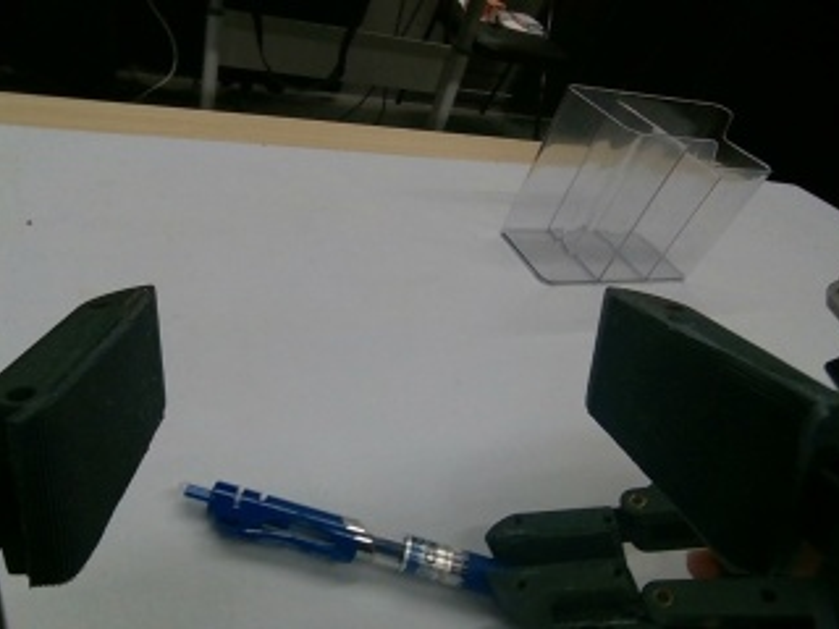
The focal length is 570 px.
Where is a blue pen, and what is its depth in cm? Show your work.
Position in the image: (253, 517)
Endpoints: (187, 497), (485, 582)
Span in the image = √((485 − 187)² + (582 − 497)²) = 310 px
Actual span ≈ 10.2 cm
Depth = focal length × actual span ÷ span in the image = 570 × 10.2 ÷ 310 = 18.8 cm
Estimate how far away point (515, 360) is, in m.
0.291
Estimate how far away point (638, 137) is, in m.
0.296
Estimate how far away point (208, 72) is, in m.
1.560
